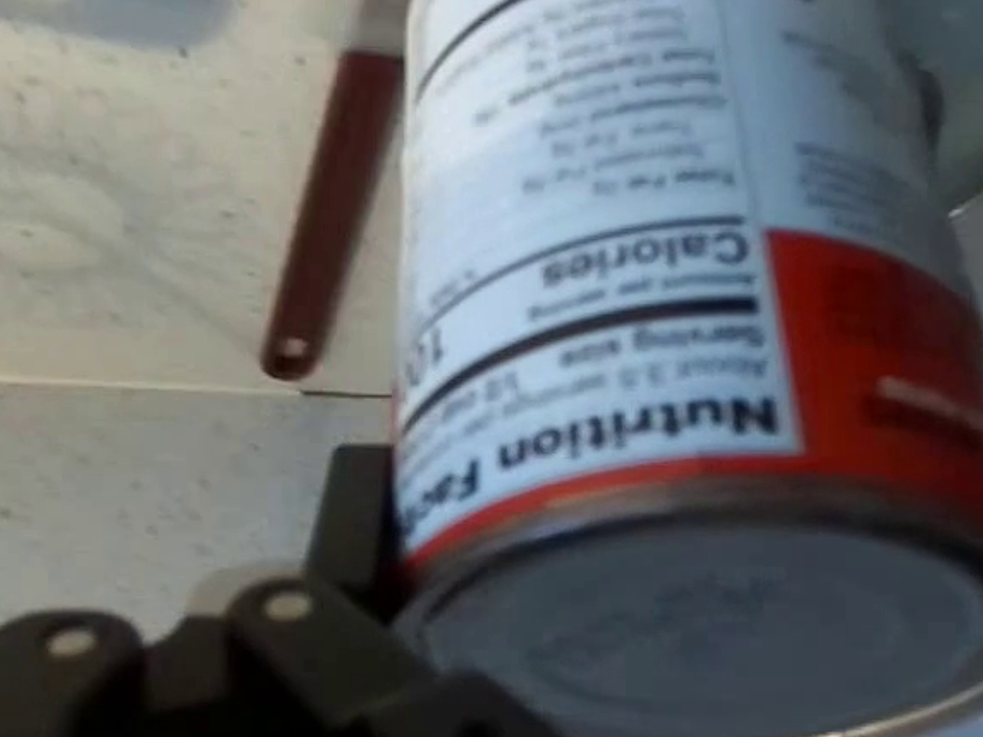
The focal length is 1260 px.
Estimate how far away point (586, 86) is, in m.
0.148
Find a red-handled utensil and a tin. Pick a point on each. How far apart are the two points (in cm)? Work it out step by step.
Red-handled utensil: pixel (339, 207), depth ≈ 38.3 cm
Tin: pixel (605, 155), depth ≈ 14.2 cm
Offset across the image ≈ 5.6 cm
Depth offset = 38.3 - 14.2 = 24.1 cm
Total distance = sqrt(offset across the image^2 + depth offset^2) = sqrt(5.6^2 + 24.1^2) = 24.7 cm
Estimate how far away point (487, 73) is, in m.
0.159
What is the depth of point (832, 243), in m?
0.135
